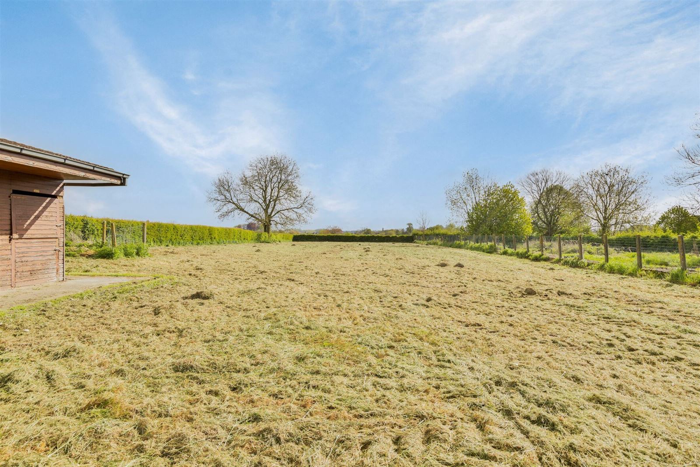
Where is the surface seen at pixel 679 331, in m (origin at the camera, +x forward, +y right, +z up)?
(4.46, 4.56, -1.36)

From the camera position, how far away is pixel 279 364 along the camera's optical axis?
319cm

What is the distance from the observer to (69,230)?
1320cm

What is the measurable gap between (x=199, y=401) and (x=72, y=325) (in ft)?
10.2

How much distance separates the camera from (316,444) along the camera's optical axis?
2031 mm

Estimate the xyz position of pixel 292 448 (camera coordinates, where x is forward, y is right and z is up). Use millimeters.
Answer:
(1985, -355, -1329)

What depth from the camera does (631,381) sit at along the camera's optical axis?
2957 millimetres

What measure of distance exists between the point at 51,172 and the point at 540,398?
8.98 m

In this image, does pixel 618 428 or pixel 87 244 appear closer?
pixel 618 428

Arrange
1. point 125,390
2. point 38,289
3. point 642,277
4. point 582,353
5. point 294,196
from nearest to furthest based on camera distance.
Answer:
1. point 125,390
2. point 582,353
3. point 38,289
4. point 642,277
5. point 294,196

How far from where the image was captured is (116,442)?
206 cm

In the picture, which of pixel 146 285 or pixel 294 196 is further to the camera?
pixel 294 196

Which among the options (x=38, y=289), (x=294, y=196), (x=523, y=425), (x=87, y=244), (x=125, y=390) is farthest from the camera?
(x=294, y=196)

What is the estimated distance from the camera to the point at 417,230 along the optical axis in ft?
162

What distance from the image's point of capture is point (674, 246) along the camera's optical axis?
11531 mm

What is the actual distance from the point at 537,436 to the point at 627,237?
1804cm

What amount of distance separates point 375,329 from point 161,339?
265 cm

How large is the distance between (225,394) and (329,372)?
0.92 m

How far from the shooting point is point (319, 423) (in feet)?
7.32

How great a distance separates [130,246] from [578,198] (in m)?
38.3

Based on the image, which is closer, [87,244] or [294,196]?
[87,244]

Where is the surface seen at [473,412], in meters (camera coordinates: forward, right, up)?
(2.38, 0.91, -1.32)

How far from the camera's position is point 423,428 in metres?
2.19
